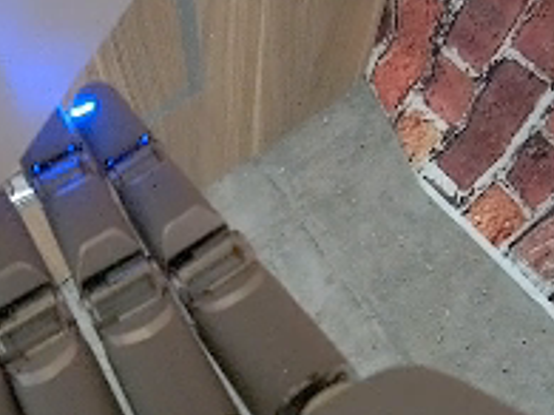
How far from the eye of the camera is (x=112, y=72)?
0.578 meters

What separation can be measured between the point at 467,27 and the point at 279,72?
19.1 centimetres

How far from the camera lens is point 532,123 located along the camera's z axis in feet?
2.481

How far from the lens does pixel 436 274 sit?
2.758ft

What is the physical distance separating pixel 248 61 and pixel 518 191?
0.333 meters

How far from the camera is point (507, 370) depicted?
80.0 centimetres

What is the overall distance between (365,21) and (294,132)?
0.519ft

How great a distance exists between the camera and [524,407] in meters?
0.786

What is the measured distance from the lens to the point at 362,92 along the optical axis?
93.3 centimetres

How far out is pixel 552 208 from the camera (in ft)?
2.569

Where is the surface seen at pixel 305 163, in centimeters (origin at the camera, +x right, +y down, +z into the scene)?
(2.9, -4.8, 88.9)

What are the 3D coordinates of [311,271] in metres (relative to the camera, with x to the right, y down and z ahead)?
(0.037, 0.077, 0.831)

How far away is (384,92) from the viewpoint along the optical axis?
912 mm

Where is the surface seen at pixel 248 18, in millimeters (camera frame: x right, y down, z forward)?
(-34, -163, 656)

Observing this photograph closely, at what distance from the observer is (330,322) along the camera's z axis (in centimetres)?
80.7
